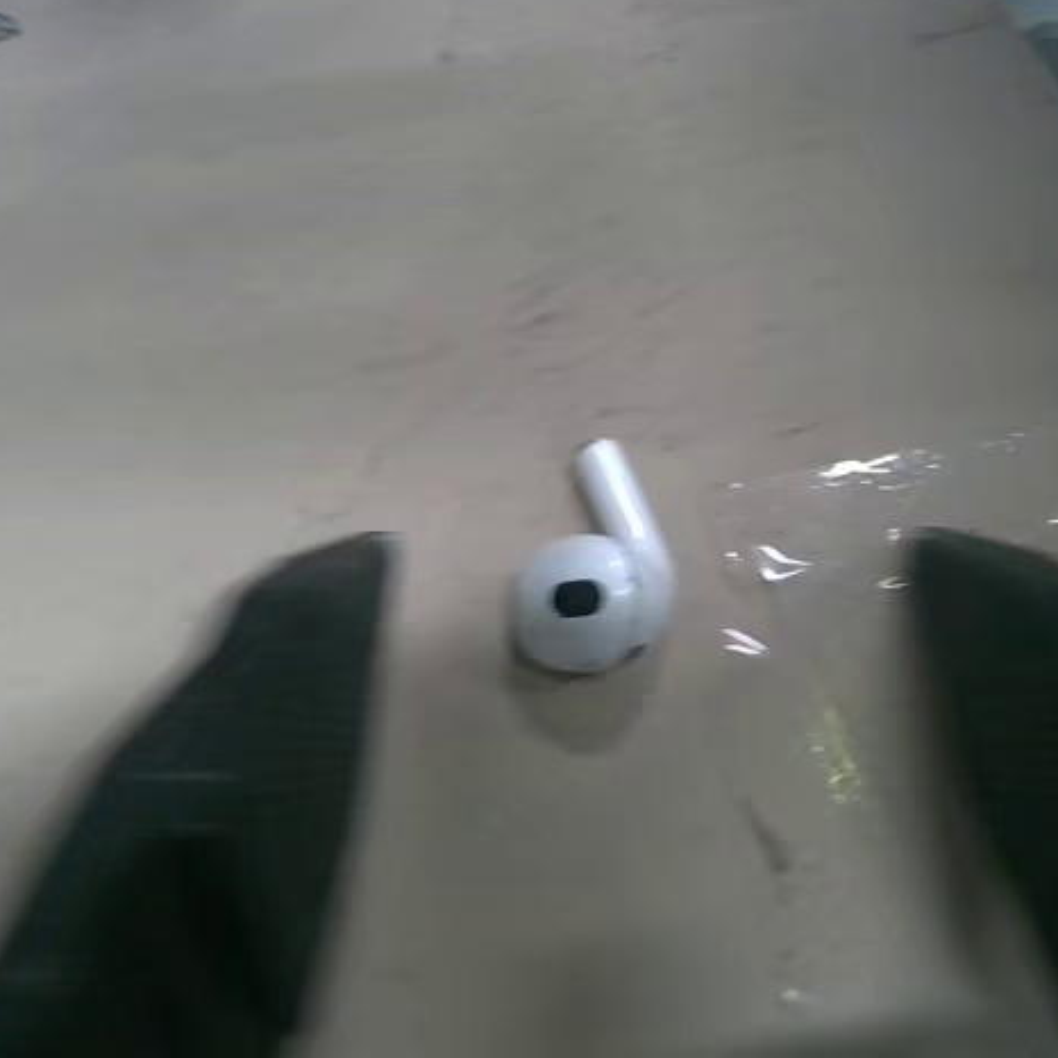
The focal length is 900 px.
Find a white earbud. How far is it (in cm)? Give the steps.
Location: (593, 602)
Edges: (554, 542), (673, 599)
Size in the image = sqrt((673 - 554)**2 + (599 - 542)**2) = 132 px
Actual size ~ 1.5 cm
Depth = focal length * actual size / size in the image = 900 * 1.5 / 132 = 10.2 cm
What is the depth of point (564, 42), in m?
0.166
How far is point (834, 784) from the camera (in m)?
0.093
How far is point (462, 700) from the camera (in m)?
0.100
